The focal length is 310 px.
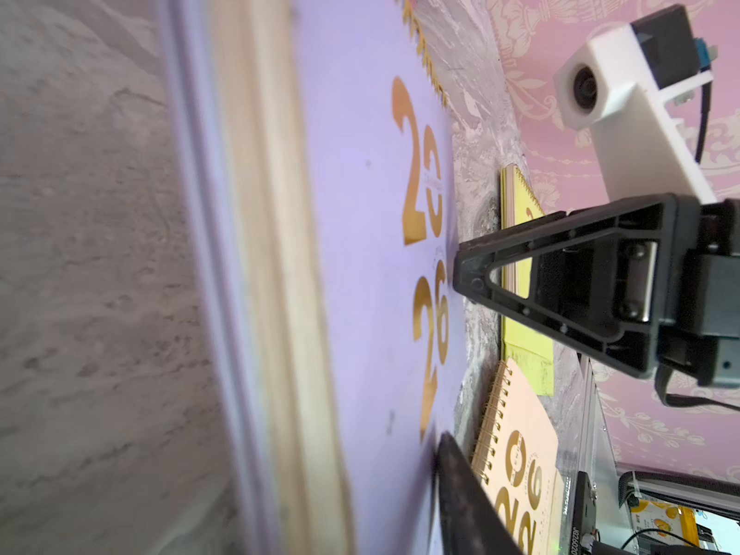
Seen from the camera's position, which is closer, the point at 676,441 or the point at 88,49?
the point at 88,49

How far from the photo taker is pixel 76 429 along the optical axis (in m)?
0.084

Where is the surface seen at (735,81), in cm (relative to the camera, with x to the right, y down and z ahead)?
(41.7, -21.0, 31.5)

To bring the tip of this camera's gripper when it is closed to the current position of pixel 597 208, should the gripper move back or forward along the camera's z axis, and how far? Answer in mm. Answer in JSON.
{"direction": "forward", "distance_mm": 23}

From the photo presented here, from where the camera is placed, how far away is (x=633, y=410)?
1.835 feet

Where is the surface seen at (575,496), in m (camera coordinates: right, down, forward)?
(0.271, 0.270, 0.390)

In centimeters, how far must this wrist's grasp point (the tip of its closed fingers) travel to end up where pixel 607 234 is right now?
10.6

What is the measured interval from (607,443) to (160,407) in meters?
0.759

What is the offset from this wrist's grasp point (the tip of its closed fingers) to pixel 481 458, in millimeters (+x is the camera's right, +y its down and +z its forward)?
(68, 65, 110)

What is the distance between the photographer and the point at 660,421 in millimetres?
539

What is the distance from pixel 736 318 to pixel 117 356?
197 mm

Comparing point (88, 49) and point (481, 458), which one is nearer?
point (88, 49)

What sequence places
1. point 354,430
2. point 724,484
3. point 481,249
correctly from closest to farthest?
point 354,430 < point 481,249 < point 724,484

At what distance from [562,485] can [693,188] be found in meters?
0.365

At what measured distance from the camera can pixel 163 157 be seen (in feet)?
0.341

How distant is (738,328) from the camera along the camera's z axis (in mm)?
98

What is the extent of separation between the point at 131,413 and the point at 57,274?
39mm

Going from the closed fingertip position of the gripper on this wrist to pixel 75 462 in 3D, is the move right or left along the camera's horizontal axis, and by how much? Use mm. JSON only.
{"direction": "left", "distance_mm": 80}

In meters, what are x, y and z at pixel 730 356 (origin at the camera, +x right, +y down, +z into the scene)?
(0.128, 0.026, 0.100)

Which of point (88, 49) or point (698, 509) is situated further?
point (698, 509)

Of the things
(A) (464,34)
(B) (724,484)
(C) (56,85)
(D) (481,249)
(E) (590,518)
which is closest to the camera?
(C) (56,85)

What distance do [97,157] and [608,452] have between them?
2.633 feet

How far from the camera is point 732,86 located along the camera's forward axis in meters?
0.318

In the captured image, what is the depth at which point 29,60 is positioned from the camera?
86 mm

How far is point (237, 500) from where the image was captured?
10.8 centimetres

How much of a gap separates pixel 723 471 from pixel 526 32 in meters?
0.778

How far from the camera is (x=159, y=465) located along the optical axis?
95 millimetres
